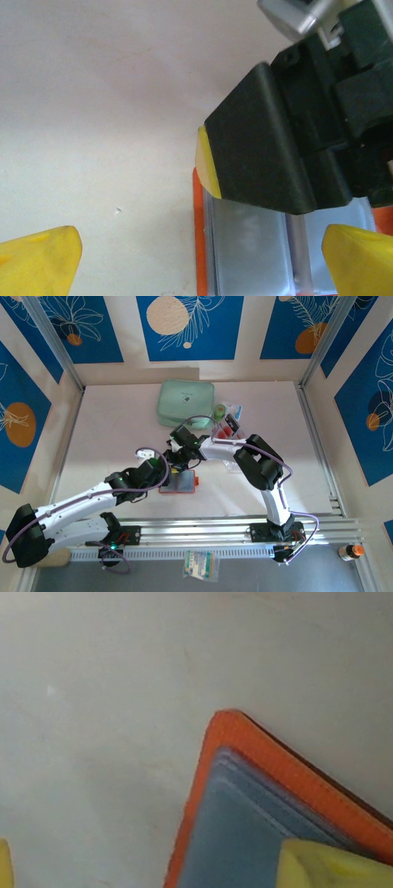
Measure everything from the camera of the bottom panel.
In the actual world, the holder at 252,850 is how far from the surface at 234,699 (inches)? 1.2 in.
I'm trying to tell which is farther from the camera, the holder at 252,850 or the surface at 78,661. The surface at 78,661.
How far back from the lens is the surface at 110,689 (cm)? 14.2 cm.
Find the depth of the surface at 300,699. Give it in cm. 10.4 cm.
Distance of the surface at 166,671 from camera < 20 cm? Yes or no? Yes.
